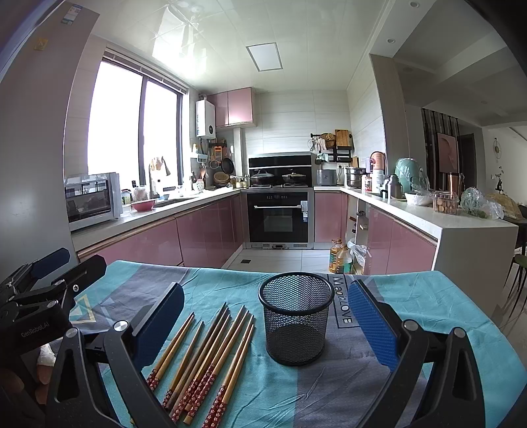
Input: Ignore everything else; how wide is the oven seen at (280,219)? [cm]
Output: Roughly 78.3 cm.
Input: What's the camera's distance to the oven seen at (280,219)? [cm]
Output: Roughly 237.7 cm.
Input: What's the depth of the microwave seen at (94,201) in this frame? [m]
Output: Roughly 0.693 m.
